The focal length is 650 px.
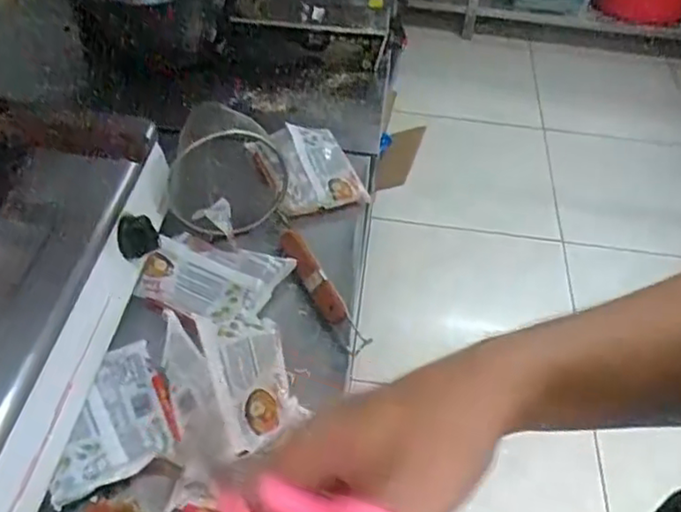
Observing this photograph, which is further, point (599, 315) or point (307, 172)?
point (307, 172)

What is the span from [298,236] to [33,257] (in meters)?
0.307

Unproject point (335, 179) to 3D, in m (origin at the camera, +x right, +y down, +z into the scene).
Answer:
(-0.006, -0.096, 0.824)

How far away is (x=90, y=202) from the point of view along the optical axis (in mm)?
582

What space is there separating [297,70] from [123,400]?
24.25 inches

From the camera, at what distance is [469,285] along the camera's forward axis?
6.503 feet

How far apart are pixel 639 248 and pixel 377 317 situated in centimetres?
83.9

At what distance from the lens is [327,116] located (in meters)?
1.000

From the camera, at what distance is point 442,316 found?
1992 mm

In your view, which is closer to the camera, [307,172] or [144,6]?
[307,172]

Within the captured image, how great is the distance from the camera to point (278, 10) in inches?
40.88

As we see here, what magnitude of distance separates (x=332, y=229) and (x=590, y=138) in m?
1.908

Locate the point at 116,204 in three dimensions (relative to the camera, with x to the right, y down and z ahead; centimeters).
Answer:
(-20.3, -4.7, 59.2)

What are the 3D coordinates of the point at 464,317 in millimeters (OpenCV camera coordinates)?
(387, 192, 2038)

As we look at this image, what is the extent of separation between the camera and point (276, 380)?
1.807 ft

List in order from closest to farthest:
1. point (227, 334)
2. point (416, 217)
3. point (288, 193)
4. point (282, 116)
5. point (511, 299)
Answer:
point (227, 334) < point (288, 193) < point (282, 116) < point (511, 299) < point (416, 217)

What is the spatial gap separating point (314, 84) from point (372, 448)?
0.821 metres

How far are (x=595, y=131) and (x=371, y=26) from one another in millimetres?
1649

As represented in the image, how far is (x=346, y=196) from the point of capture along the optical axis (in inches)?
32.12

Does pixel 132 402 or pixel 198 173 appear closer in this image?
pixel 132 402

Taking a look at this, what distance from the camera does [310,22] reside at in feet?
3.421

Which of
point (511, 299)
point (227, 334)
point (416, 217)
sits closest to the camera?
point (227, 334)

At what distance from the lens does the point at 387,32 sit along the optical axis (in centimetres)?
102.9
